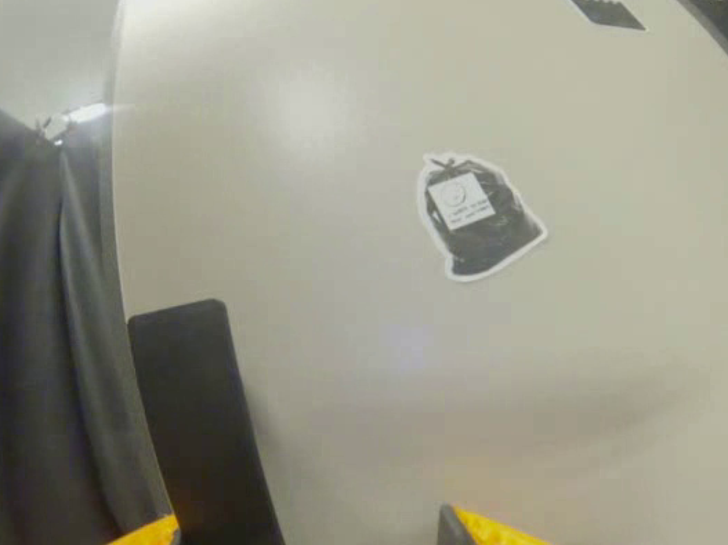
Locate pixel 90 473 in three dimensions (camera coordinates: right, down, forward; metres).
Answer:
(-0.528, 0.425, 0.669)

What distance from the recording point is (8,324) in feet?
2.05

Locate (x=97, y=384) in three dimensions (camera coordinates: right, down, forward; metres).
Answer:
(-0.484, 0.218, 0.695)

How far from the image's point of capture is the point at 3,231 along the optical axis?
653 millimetres

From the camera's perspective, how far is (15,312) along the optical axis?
648mm

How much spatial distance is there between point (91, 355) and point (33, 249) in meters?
0.28

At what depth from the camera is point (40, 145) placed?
783 millimetres

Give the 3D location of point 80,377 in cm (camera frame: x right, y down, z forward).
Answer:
(-53.7, 21.1, 71.6)

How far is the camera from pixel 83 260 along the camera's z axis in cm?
74.4

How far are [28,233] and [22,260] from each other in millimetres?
68

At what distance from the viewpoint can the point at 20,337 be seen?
641 millimetres

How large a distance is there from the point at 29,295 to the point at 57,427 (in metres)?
0.29

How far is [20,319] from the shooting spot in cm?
65.3

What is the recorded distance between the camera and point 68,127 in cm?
84.7

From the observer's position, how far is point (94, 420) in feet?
2.27
